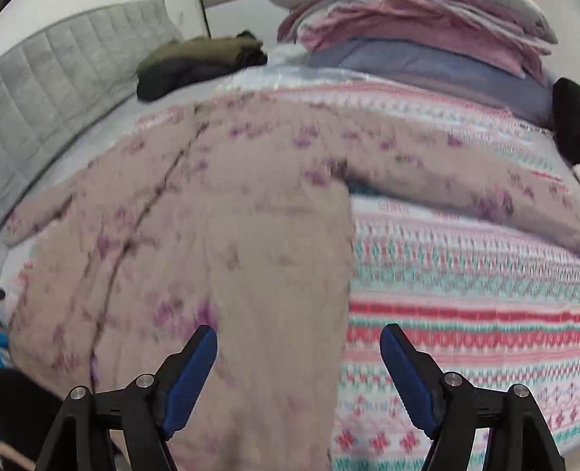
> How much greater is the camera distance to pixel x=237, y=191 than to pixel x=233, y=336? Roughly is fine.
About 4 inches further away.
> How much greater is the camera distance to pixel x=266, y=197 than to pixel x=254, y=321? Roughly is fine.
About 3 inches further away.
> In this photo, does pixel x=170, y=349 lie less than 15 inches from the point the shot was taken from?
yes
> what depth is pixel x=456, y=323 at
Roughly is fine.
Roughly 8 inches.
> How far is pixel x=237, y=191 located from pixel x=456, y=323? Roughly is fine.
Looks like 11 inches.
